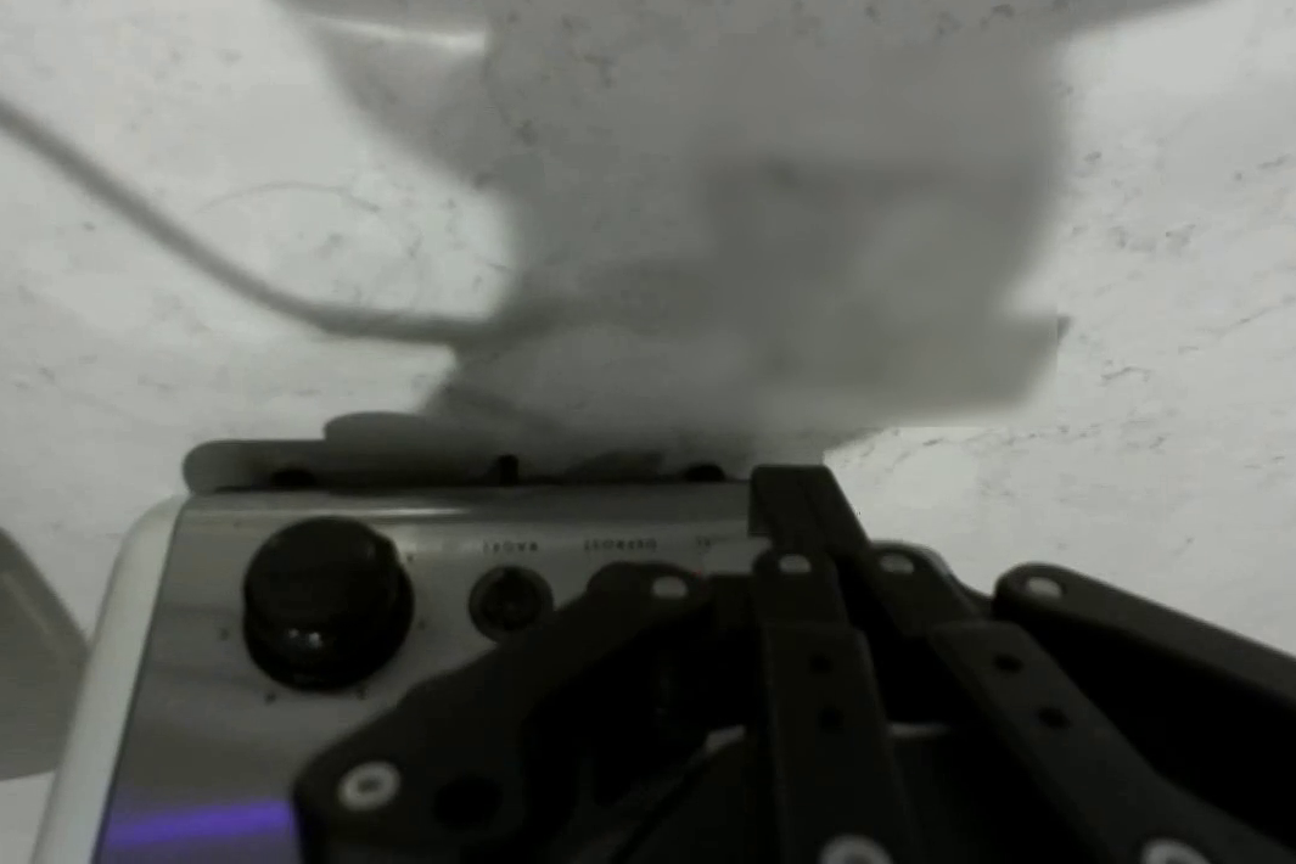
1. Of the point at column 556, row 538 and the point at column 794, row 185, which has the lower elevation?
point at column 794, row 185
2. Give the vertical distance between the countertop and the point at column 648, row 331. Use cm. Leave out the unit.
0.0
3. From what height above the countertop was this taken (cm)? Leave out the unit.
12.5
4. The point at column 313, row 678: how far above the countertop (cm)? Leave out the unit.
5.7
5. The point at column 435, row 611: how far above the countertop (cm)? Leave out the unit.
4.4
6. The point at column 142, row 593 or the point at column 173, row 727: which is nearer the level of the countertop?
point at column 142, row 593
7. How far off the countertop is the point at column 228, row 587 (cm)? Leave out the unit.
3.8
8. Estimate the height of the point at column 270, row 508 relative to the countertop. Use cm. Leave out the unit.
2.1
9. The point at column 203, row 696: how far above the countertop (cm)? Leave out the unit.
5.9
